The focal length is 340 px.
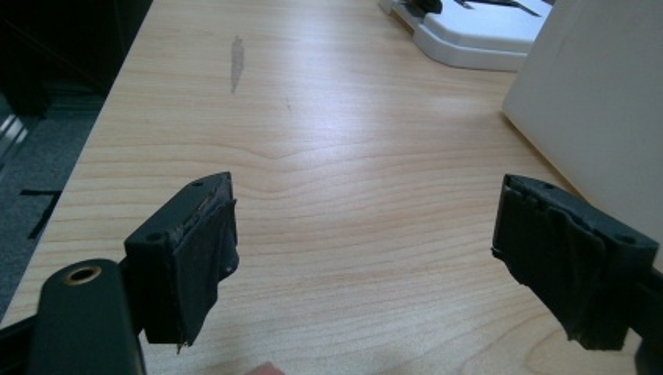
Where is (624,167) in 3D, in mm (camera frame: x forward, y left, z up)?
(168, -147, 9)

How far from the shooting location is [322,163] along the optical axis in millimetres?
174

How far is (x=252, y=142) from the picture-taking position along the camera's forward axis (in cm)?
17.6

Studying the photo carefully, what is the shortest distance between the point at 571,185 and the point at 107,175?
24.8 cm

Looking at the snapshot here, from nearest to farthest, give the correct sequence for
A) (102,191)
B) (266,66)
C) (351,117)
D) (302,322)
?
(302,322)
(102,191)
(351,117)
(266,66)

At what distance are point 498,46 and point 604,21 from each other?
13.1 centimetres

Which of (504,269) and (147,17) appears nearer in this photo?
(504,269)

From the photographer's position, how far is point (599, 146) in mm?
179

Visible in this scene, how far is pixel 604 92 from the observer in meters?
0.176

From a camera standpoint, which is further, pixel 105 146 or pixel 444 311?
pixel 105 146

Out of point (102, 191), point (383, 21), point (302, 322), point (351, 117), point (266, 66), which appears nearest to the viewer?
point (302, 322)

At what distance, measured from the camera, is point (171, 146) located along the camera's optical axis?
164mm

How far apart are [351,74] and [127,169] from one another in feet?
0.558

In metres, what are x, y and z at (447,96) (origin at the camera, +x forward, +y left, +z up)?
(0.260, -0.091, 0.070)

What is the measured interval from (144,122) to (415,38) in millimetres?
263

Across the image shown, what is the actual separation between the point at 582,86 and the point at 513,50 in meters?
0.139

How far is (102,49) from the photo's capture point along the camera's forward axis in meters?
1.088

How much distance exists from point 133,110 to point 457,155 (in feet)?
0.601

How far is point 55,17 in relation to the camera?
100.6cm

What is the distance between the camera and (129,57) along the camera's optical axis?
0.218 m

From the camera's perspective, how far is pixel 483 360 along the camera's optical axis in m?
0.114

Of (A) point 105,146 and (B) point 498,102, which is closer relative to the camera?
(A) point 105,146

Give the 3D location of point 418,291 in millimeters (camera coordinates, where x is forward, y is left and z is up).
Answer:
(129, -34, -40)
